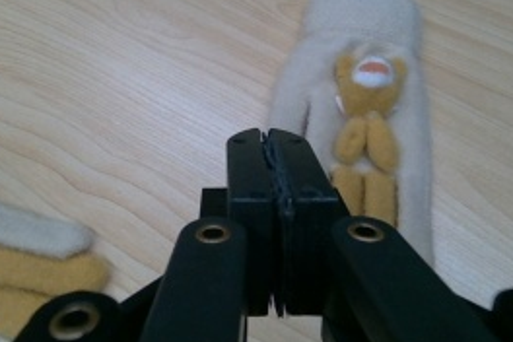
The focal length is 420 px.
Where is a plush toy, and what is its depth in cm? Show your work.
Pixel: (370, 76)
Edge pixels: (338, 135), (395, 139)
Apparent size = √((395 - 338)² + (139 - 135)²) = 57 px
Physical size ≈ 3.0 cm
Depth = focal length · physical size / apparent size = 420 · 3.0 / 57 = 22.1 cm
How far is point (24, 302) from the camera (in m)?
0.196
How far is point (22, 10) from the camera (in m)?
0.315
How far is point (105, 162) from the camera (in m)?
0.246
